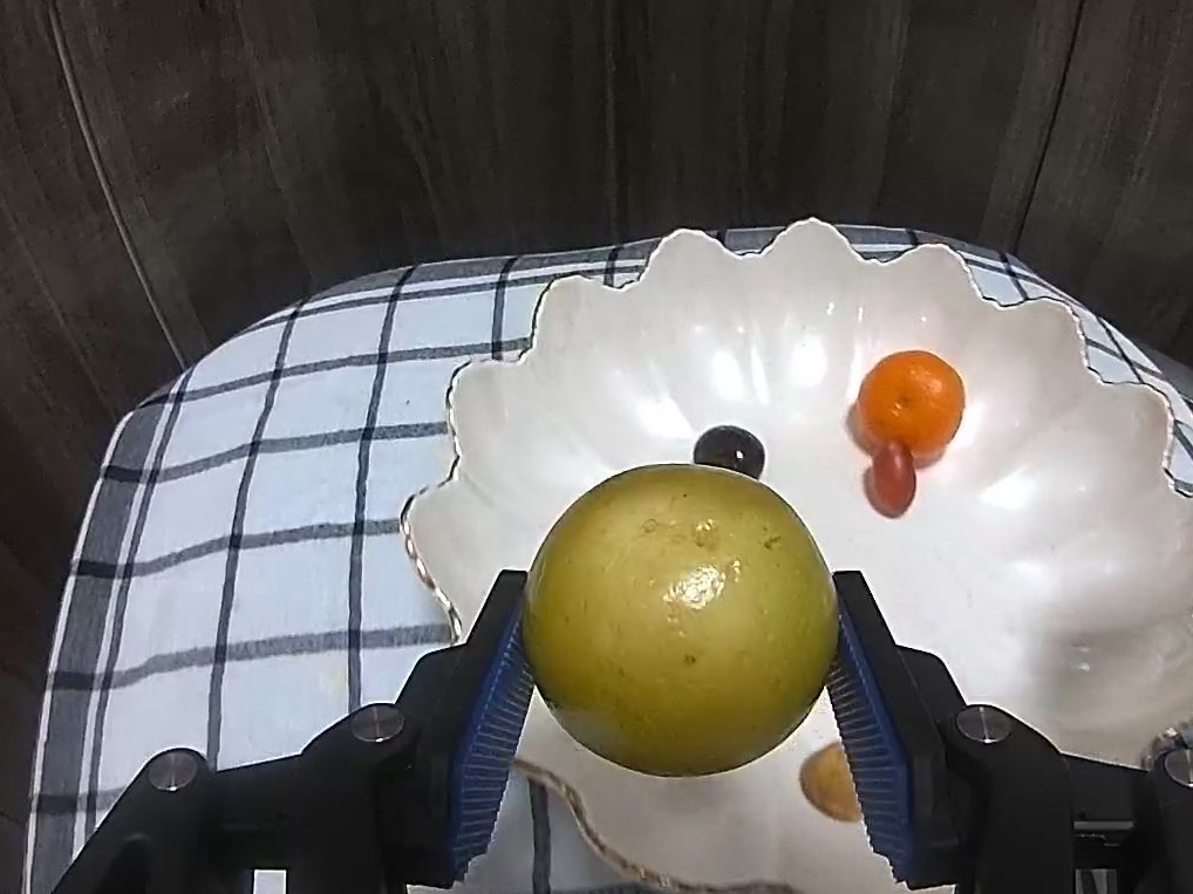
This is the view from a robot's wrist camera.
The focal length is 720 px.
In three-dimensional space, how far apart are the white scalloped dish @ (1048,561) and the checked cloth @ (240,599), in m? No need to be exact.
0.33

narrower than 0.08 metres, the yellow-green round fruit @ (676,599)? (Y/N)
Y

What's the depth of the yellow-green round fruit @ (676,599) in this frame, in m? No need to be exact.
0.09

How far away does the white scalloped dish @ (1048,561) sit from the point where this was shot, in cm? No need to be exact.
26

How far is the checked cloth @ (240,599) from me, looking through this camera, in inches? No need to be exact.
10

